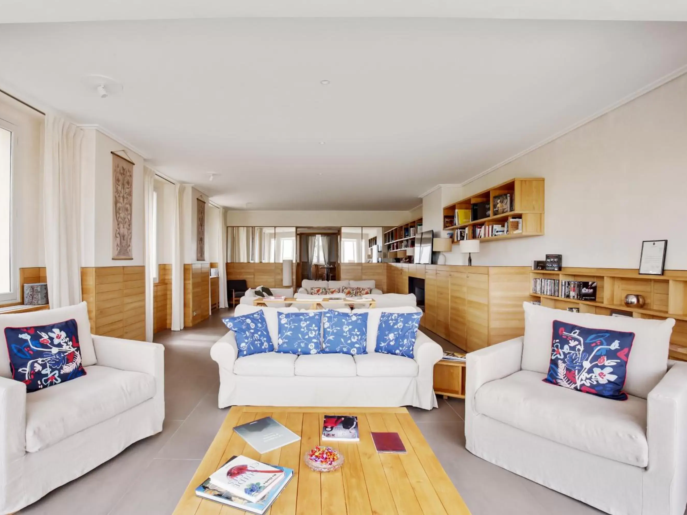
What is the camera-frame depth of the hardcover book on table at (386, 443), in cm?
173.4
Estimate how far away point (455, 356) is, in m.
3.24
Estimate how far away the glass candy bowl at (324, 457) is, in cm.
155.0
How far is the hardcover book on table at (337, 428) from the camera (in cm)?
184.9
